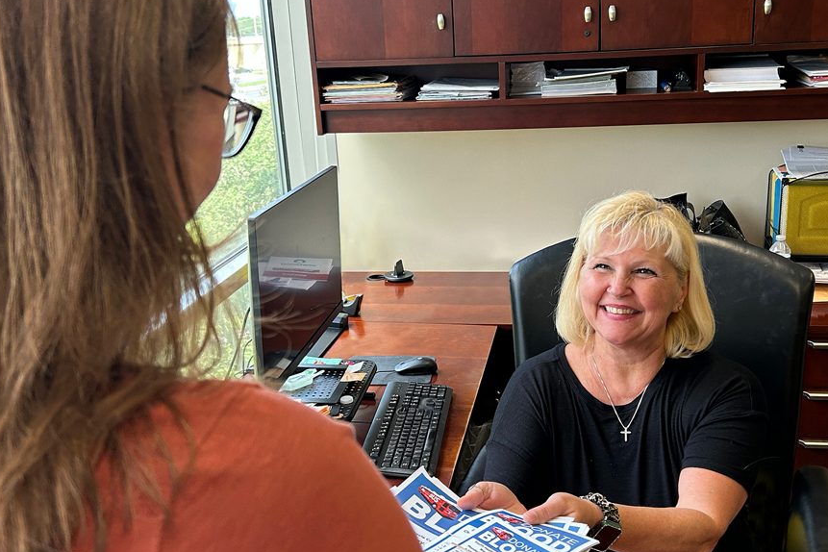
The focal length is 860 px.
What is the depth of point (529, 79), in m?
2.818
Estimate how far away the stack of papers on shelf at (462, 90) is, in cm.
284.6
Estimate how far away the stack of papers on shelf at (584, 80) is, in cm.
273.8
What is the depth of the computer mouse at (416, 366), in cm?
223.8
